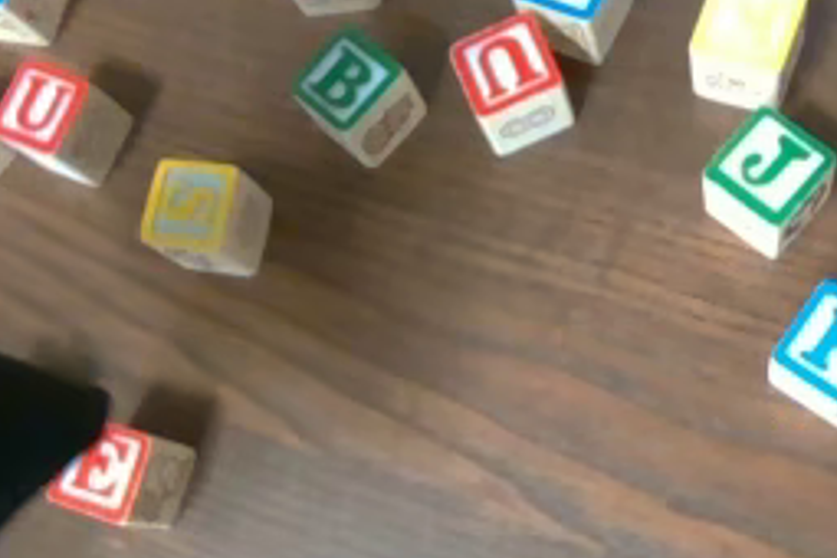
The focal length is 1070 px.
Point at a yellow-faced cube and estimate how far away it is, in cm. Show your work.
Pixel: (746, 41)
Edge pixels: (698, 29), (800, 54)
Size in pixels = √((800 - 698)² + (54 - 29)²) = 105 px
Real size ≈ 3.3 cm
Depth = focal length × real size / size in pixels = 1070 × 3.3 / 105 = 33.6 cm
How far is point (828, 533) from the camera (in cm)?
32.8
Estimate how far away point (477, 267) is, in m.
0.365
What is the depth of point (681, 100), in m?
0.365
